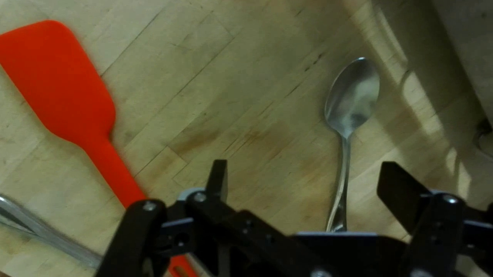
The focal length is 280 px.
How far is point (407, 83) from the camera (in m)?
0.23
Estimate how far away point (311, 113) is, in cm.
23.2
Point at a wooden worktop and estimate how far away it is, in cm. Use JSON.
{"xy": [246, 77], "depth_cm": 21.6}
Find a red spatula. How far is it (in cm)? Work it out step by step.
Location: (69, 85)
Opposite edges: (51, 131), (107, 92)
Size in the image = sqrt((107 - 51)^2 + (131 - 92)^2) = 68 px
Real size ≈ 5.3 cm
Depth = focal length * real size / size in the image = 280 * 5.3 / 68 = 21.8 cm
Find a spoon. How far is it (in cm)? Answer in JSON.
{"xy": [348, 115], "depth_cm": 22.3}
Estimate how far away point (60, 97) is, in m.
0.21
